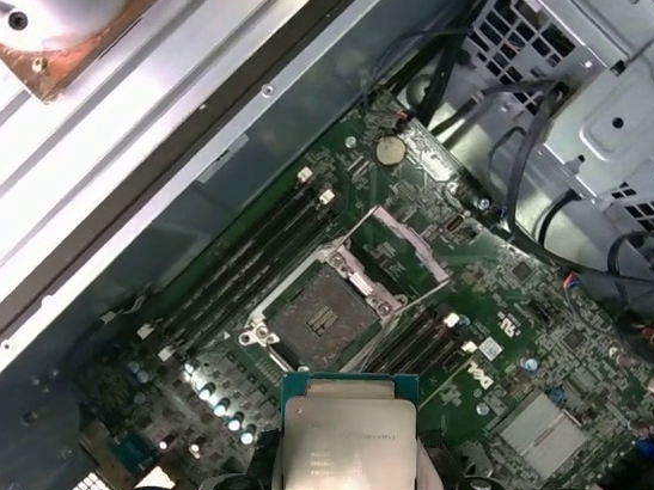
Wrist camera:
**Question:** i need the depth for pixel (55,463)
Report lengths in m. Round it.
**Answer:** 0.24

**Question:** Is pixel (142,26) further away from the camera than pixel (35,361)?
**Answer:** Yes.

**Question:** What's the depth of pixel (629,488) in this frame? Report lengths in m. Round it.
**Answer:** 0.30

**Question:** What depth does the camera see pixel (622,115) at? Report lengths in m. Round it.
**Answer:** 0.25

